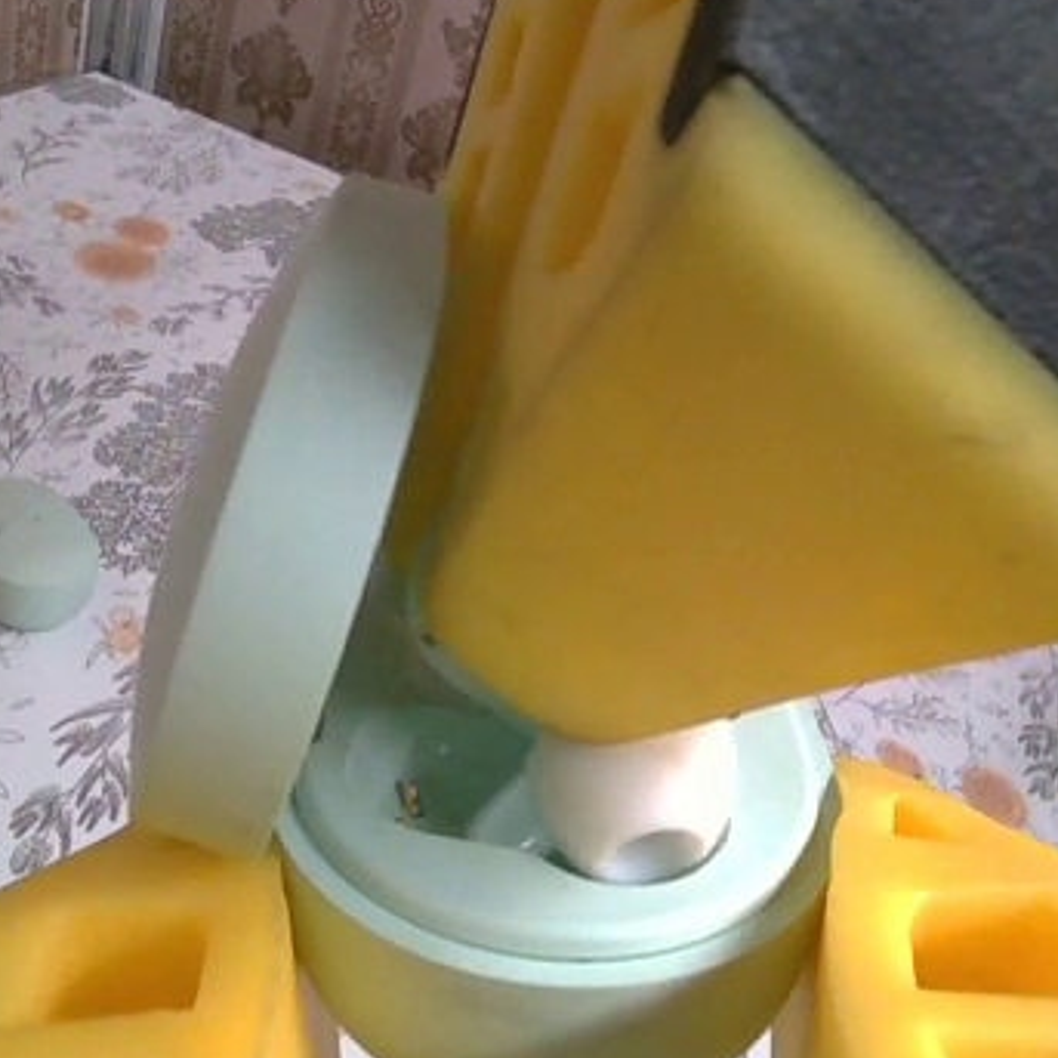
the earbud tip-to-tip length (m)	0.012
measured depth of the earbud (m)	0.070
the lid at (282, 513)–the earbud at (636, 812) distance (m)	0.028
